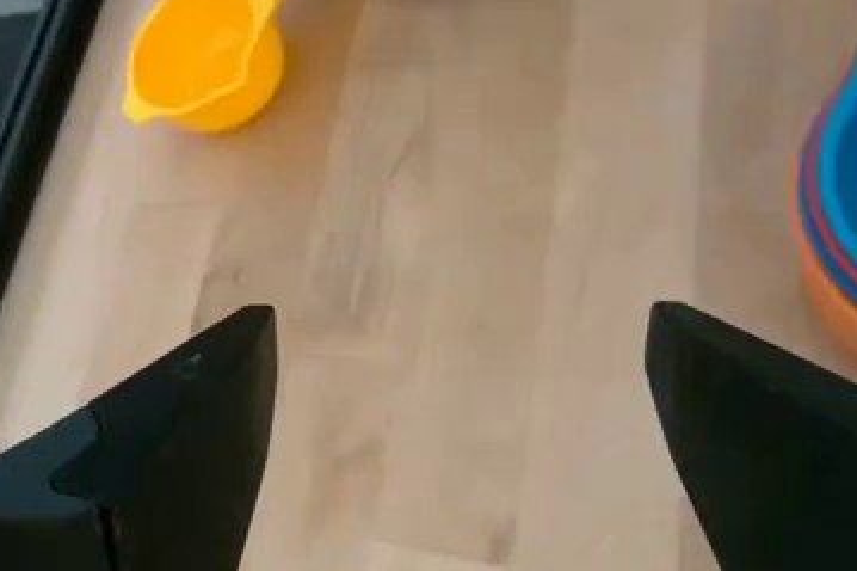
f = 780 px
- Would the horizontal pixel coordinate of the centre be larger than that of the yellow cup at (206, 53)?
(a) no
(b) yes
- b
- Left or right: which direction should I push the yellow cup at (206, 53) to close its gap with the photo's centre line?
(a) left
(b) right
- b
